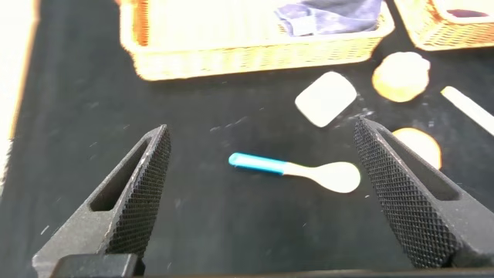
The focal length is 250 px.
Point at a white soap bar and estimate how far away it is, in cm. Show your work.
Position in the image: (323, 100)
Edges: (305, 117), (346, 79)
Span in the image = √((346 - 305)² + (117 - 79)²) = 56 px
True span ≈ 9.0 cm
Distance from the camera = focal length × true span / span in the image = 250 × 9.0 / 56 = 40.2 cm
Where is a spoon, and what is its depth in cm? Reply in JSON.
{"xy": [336, 174], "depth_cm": 34.7}
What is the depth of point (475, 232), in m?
0.066
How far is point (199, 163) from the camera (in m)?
0.347
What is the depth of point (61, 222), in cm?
30.8
